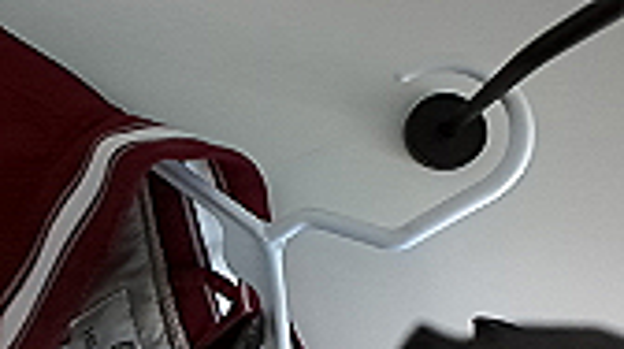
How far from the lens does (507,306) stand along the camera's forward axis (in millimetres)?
183

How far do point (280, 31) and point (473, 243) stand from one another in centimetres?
16.3

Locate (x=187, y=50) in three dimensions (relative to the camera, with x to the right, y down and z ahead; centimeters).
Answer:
(-7.0, -7.9, 19.5)

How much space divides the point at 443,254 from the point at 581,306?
8.0 centimetres

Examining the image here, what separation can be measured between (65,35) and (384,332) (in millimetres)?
255

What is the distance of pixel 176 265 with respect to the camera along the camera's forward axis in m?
0.16

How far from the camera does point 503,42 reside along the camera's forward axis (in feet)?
0.62

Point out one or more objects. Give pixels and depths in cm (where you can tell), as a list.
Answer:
- white hanger (325,224)
- black peg (443,131): 18.0 cm

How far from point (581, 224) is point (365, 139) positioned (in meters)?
0.13

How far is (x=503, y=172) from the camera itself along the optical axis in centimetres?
18.4

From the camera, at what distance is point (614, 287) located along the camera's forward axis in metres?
0.18

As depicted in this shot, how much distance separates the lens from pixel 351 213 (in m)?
0.19

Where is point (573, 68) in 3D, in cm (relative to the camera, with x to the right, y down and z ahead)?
(15.2, -6.6, 18.8)

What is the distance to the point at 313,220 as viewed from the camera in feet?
0.61

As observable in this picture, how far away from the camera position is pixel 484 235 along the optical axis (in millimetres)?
185
